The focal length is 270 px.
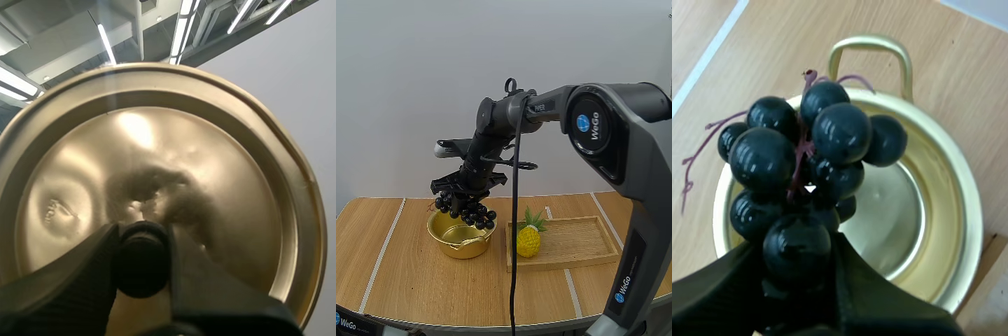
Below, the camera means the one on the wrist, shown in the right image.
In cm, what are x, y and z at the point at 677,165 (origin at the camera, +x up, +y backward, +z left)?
(0.2, -26.7, 16.4)

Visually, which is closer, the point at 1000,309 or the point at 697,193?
the point at 1000,309

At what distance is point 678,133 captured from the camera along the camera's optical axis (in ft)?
0.891

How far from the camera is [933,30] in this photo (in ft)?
0.796

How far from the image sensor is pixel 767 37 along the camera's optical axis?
26.9 cm

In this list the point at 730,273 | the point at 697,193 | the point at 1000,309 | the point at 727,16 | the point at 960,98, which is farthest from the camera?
the point at 727,16

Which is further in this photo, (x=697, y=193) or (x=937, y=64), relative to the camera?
(x=697, y=193)

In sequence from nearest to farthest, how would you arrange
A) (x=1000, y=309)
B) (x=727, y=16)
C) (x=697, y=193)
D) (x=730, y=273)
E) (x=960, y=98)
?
(x=730, y=273) → (x=1000, y=309) → (x=960, y=98) → (x=697, y=193) → (x=727, y=16)

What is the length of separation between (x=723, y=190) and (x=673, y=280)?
144 millimetres

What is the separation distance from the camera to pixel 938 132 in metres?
0.154

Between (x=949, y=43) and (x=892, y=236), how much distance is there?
0.172 metres

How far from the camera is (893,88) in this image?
0.242m

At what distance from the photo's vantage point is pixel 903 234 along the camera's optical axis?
21.4cm

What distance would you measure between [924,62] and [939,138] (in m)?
0.116

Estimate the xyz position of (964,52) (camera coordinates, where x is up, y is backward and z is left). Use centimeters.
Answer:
(9.9, -23.6, -10.6)

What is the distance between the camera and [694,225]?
10.06 inches

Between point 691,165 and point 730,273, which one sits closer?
point 730,273

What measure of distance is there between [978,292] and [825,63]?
22.4 centimetres

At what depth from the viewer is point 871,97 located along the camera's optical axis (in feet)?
0.541

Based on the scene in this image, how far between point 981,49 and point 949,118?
65 mm

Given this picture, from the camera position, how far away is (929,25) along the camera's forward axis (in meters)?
0.244

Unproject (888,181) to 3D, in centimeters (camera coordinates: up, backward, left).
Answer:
(-1.1, -22.2, -3.9)

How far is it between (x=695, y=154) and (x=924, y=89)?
223 millimetres
